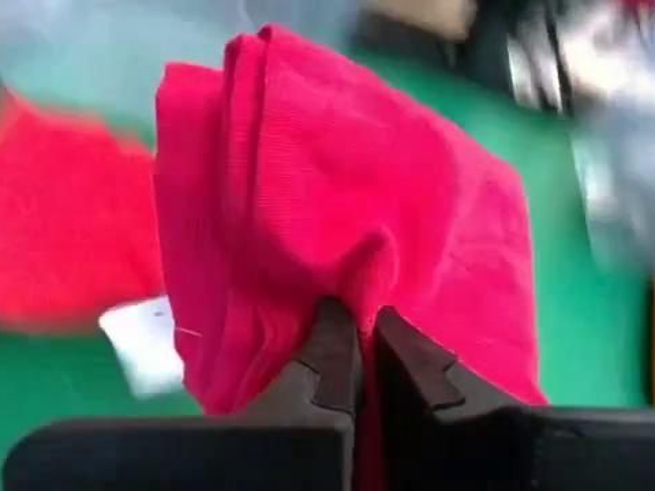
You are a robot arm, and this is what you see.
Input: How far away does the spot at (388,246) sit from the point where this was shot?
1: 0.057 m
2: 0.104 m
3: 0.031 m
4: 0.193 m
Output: 2
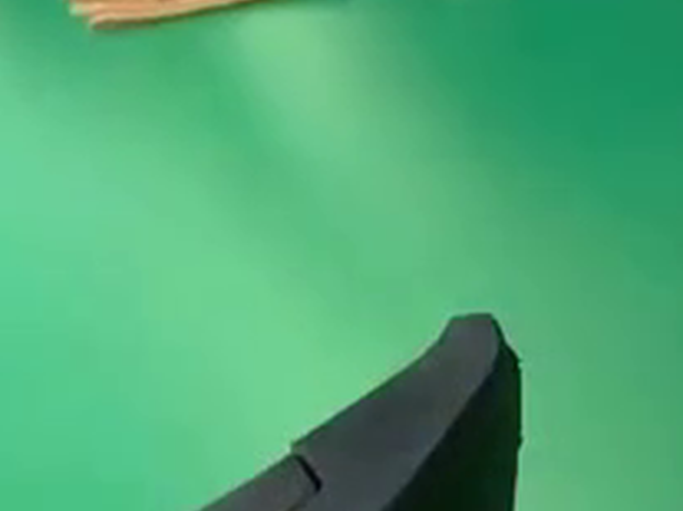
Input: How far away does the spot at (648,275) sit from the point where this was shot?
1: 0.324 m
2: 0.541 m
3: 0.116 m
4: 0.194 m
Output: 1
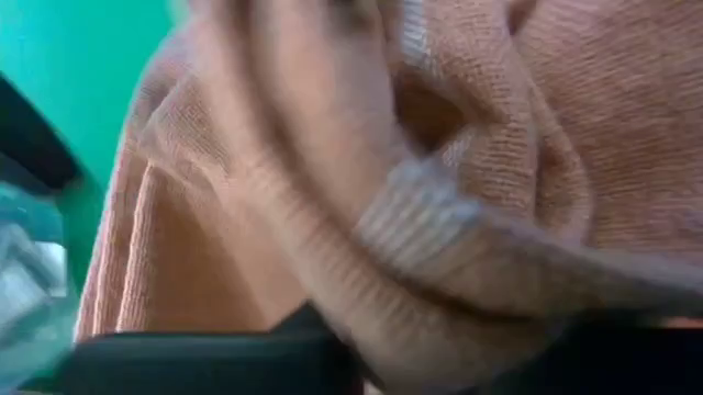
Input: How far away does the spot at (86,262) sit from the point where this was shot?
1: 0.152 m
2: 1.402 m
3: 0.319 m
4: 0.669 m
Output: 3
